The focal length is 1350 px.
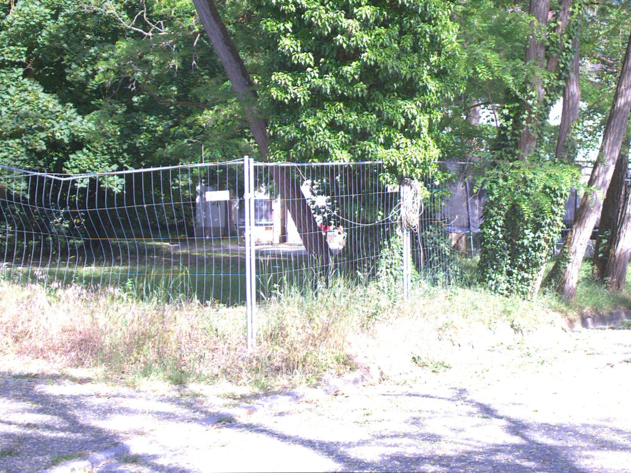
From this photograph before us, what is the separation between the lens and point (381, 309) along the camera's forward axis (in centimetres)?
1425

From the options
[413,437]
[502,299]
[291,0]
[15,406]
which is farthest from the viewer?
[502,299]

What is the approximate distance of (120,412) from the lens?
10567 millimetres

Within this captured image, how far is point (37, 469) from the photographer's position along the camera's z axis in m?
8.18

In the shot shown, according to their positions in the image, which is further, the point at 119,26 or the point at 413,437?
the point at 119,26

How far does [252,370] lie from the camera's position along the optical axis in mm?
12382

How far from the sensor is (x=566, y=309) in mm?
17773

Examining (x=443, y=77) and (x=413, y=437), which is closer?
(x=413, y=437)

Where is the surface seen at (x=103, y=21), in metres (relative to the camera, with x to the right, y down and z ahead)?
(-5.12, -5.18, 32.69)

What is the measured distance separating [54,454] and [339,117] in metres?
7.27

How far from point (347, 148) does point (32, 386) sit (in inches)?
198

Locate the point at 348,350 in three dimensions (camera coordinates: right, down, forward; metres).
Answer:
(0.31, 1.07, 12.80)

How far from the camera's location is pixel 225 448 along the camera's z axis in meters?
9.13

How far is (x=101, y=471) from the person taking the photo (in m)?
8.30

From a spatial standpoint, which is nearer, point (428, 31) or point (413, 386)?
point (413, 386)

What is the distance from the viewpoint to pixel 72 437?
945cm

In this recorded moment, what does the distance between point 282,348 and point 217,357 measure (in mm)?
626

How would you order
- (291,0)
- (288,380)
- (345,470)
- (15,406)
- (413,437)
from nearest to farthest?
(345,470)
(413,437)
(15,406)
(288,380)
(291,0)

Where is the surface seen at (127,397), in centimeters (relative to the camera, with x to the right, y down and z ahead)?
(-158, 135, 1136)

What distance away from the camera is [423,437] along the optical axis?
932 cm

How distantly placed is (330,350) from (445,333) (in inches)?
86.4

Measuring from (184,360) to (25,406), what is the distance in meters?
2.28

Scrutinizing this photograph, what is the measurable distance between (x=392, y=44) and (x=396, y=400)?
4.75m
